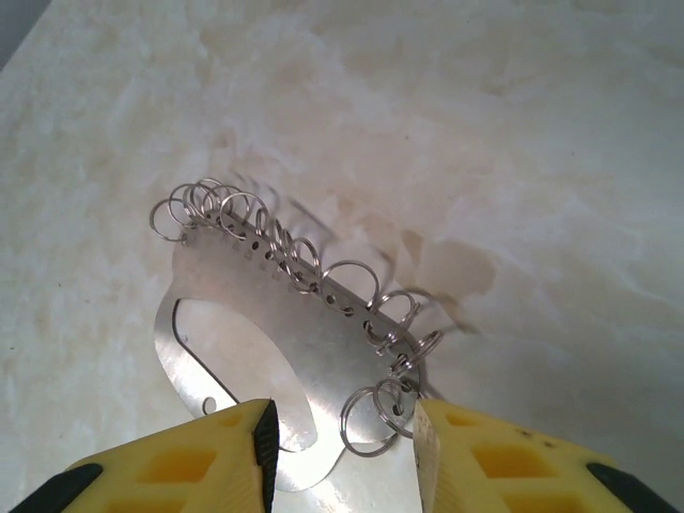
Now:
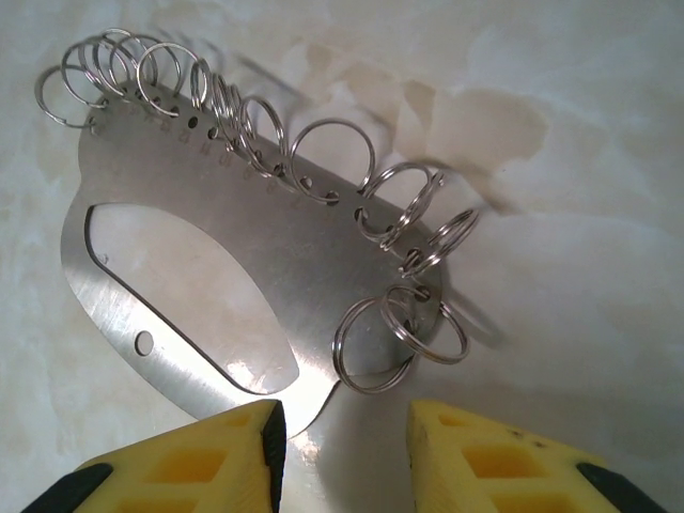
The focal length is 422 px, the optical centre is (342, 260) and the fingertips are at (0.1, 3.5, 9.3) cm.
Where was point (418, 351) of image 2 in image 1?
[398, 431]
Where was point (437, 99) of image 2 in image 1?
[424, 245]
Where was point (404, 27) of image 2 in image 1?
[404, 191]
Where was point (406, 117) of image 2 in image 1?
[403, 255]
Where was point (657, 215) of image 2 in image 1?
[568, 342]
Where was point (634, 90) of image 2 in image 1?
[554, 252]
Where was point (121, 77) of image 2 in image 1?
[207, 207]
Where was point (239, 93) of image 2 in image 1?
[289, 234]
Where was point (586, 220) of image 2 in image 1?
[520, 342]
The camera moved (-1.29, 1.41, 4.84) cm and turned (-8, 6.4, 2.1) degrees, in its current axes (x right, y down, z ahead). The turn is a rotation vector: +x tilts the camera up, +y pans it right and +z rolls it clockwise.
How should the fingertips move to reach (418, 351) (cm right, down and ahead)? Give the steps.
Same point in image 1: (398, 431)
Lens distortion: small
With the camera's turn undone = (398, 431) rotated by (8, -6.4, -2.1) degrees = (354, 363)
Parallax in x = 354 − 418 = -64 px
Pixels from centre = 354 − 342 = 12 px
Depth = (focal length × move right − pixels from centre × move ahead) / parallax = (422 × (-1.29) − 12 × 4.84) / (-64) = (-544.38 − 58.08) / (-64) = -602.46 / (-64) = 9.4 cm
Right of the camera = (x − centre x) × depth / focal length = (418 − 342) × 9.4 / 422 = 1.7 cm
Down from the camera = (y − centre y) × depth / focal length = (351 − 260) × 9.4 / 422 = 2.0 cm
Offset = (right, down, depth) − fingertips = (1.7, 2.0, 9.4) − (0.1, 3.5, 9.3) = (1.6, -1.5, 0.1) cm
Is that point where the fingertips would close? maybe
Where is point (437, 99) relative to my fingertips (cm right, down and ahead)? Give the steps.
Same point in image 1: (424, 245)
Lens distortion: small
With the camera's turn undone = (424, 245) rotated by (8, -6.4, -2.1) degrees = (375, 184)
Parallax in y = 184 − 99 = 85 px
Pixels from centre = 184 − 260 = -76 px
Depth = (focal length × move down − pixels from centre × move ahead) / parallax = (422 × 1.41 − (-76) × 4.84) / 85 = (595.02 − (-367.84)) / 85 = 962.86 / 85 = 11.3 cm
Right of the camera = (x − centre x) × depth / focal length = (437 − 342) × 11.3 / 422 = 2.5 cm
Down from the camera = (y − centre y) × depth / focal length = (99 − 260) × 11.3 / 422 = -4.3 cm
Offset = (right, down, depth) − fingertips = (2.5, -4.3, 11.3) − (0.1, 3.5, 9.3) = (2.4, -7.8, 2.0) cm
Is that point where the fingertips would close? no
